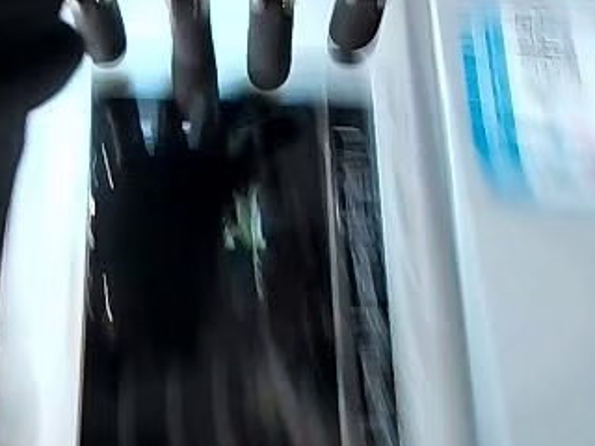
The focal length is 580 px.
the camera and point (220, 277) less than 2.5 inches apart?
No.

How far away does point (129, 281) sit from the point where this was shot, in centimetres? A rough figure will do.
Around 14 centimetres.

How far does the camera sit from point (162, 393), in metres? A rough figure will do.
Around 0.13 metres.

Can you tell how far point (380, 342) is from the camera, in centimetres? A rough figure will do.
Around 15 centimetres.

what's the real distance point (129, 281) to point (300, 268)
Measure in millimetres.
Around 42 millimetres.

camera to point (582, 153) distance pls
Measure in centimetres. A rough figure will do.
Around 19 centimetres.

